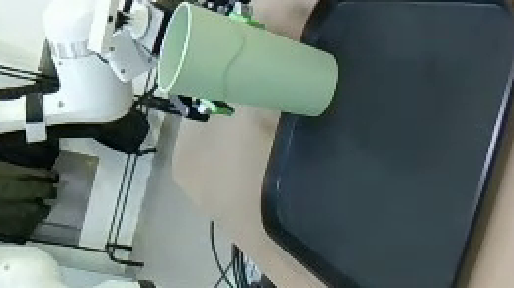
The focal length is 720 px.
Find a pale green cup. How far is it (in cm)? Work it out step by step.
Pixel: (224, 58)
Endpoints: (163, 45), (337, 75)
Apparent size = sqrt((337 - 163)**2 + (75 - 45)**2) = 177 px
Physical size ~ 16.8 cm
Distance = focal length * physical size / apparent size = 720 * 16.8 / 177 = 68.3 cm
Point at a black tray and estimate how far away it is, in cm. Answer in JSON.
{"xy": [372, 196], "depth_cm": 57.7}
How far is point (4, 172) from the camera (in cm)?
405.9
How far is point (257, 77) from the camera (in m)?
0.642
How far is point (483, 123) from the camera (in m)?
0.455
